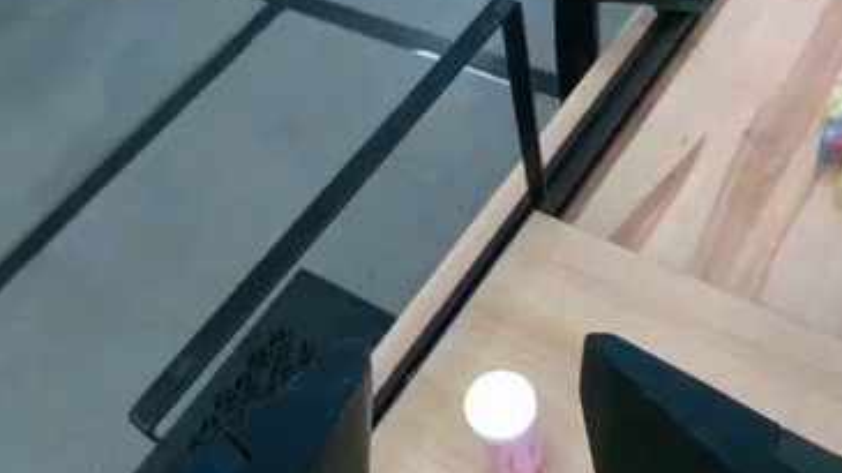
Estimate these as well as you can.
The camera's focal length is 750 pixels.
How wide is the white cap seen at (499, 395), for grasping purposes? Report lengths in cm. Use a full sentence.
Measured across, the white cap seen at (499, 395) comes to 2.6 cm.
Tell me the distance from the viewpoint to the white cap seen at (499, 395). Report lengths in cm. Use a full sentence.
From where the picture was taken, the white cap seen at (499, 395) is about 27.2 cm away.
